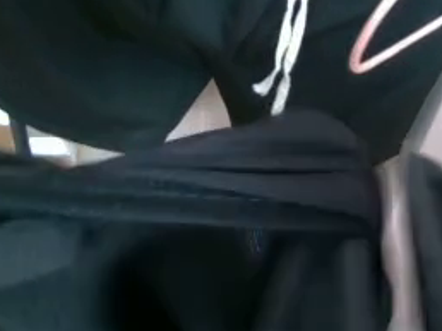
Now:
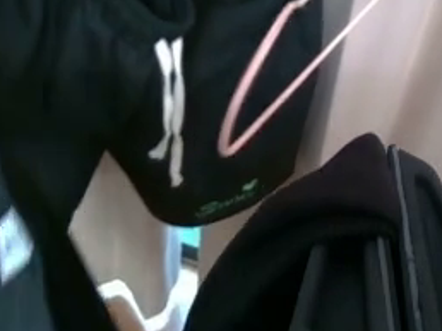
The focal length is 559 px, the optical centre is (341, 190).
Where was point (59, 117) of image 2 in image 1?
[172, 25]
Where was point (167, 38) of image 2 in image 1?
out of view
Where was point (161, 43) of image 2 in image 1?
out of view
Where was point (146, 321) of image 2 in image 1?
hidden
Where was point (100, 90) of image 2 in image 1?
[221, 1]
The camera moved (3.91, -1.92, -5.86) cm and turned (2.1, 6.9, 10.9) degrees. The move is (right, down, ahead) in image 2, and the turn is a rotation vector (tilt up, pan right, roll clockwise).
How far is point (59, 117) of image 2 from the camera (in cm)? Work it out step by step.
In image 1: (172, 25)
Lens distortion: small
Without the rotation = (172, 25) rotated by (-2.1, -6.9, -10.9) degrees = (70, 82)
Disparity in y = 82 − 117 = -35 px
Pixels from centre = 82 − 190 = -108 px
Depth = (focal length × move down − pixels from centre × move ahead) / disparity = (559 × (-1.92) − (-108) × (-5.86)) / (-35) = (-1073.28 − 632.88) / (-35) = -1706.16 / (-35) = 48.7 cm
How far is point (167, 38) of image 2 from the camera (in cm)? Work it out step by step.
In image 1: out of view, so can't triangulate
Estimated depth ≈ 47.8 cm
